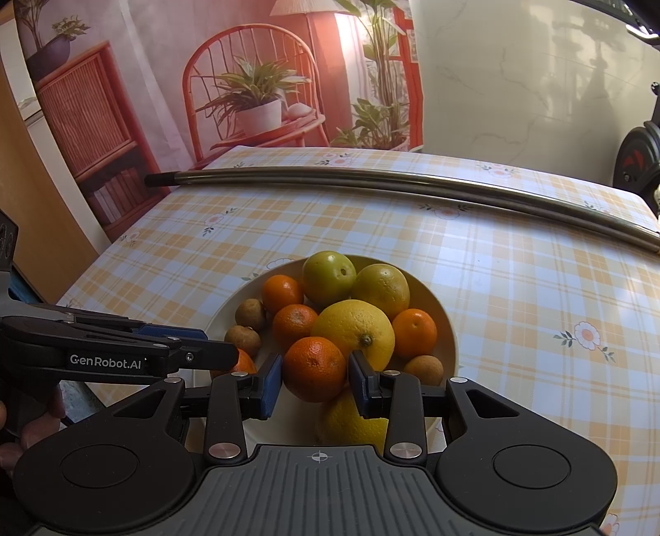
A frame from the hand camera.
Query: Say whether the tangerine located at x=314, y=369 is located less than 6 centimeters from the camera that shot this. (Y/N)
Result: N
Query: Find the difference in distance from the camera, pixel x=470, y=68 versus pixel x=309, y=512. Answer in centimeters.
Result: 88.9 centimeters
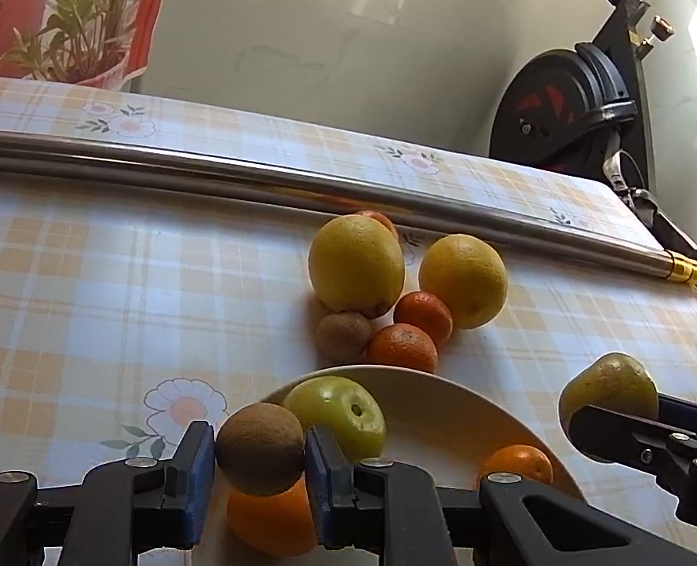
Query: Say whether pixel x=282, y=347 is located less than 20 centimeters from the camera that shot this. (Y/N)
Result: N
